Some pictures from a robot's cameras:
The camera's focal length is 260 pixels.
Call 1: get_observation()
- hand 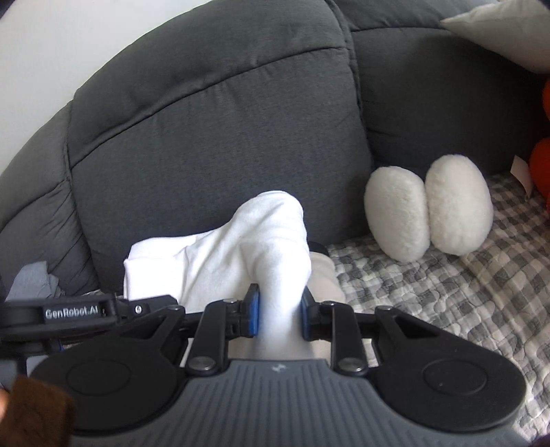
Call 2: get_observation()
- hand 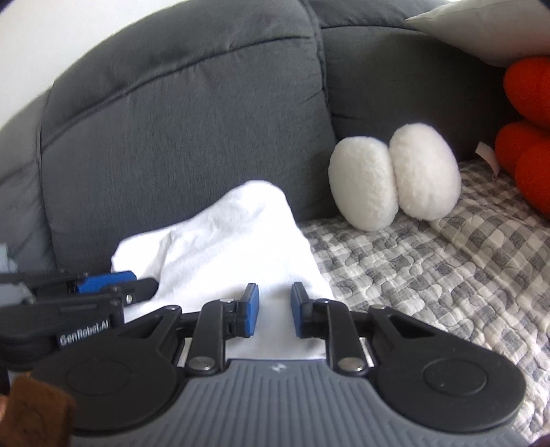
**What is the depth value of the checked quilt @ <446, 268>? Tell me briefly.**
It's about 0.200 m away.

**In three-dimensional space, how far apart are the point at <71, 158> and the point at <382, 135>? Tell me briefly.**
Roughly 0.505 m in a straight line.

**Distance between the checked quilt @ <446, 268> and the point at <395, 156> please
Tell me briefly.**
Around 0.122 m.

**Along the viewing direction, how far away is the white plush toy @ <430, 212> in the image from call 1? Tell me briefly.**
Its depth is about 0.222 m.

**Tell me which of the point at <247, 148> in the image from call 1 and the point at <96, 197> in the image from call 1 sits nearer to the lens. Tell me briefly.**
The nearer one is the point at <247, 148> in the image from call 1.

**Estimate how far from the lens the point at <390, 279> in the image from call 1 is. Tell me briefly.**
Looks like 0.269 m.

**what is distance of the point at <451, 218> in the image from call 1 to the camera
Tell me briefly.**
Somewhere near 0.207 m.

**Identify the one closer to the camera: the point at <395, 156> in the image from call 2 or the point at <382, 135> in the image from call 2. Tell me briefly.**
The point at <395, 156> in the image from call 2, it seems.

